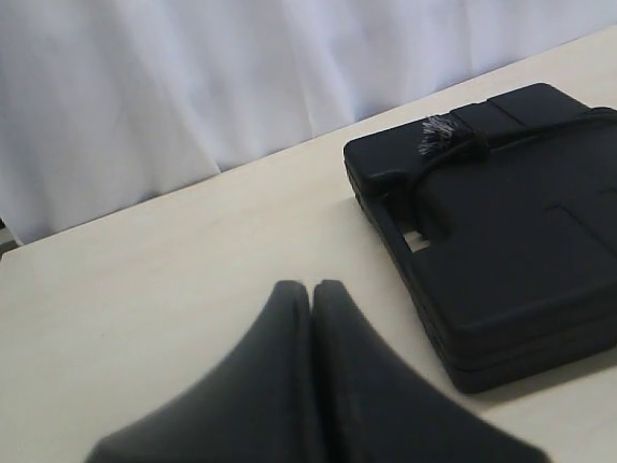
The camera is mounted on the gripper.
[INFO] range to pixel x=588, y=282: 30.5 cm.
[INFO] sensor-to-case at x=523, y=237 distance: 34.8 cm.
